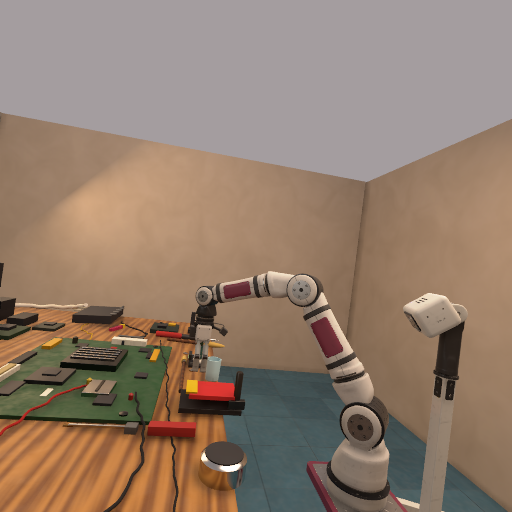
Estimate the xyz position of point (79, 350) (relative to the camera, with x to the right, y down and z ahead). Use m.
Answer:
(-0.809, 0.433, 1.486)

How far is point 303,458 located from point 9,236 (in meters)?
3.734

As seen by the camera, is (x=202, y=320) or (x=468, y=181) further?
(x=468, y=181)

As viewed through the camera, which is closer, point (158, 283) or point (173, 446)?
point (173, 446)

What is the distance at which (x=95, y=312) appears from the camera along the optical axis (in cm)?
226.1

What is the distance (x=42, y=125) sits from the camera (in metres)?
3.667

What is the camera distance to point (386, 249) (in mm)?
3694

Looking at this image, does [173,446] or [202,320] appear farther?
[202,320]

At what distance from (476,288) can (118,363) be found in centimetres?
250.1

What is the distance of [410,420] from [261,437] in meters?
1.443

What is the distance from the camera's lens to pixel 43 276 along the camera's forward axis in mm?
3671

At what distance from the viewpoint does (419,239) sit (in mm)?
3161

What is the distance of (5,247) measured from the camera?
11.821 ft

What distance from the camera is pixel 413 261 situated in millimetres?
3205

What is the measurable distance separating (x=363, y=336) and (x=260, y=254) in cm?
160.4

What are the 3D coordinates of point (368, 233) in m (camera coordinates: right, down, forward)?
(1.437, -0.287, 4.140)

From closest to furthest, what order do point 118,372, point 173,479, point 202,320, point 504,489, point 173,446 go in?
point 173,479 → point 173,446 → point 202,320 → point 118,372 → point 504,489

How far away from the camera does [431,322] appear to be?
694mm

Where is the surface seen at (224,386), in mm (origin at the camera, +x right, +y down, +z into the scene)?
(-121, 499, 1241)

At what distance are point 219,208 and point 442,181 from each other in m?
2.402

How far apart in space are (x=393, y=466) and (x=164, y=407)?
6.630 feet

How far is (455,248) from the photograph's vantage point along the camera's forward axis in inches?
106.37

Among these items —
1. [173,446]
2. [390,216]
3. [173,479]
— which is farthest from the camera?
[390,216]
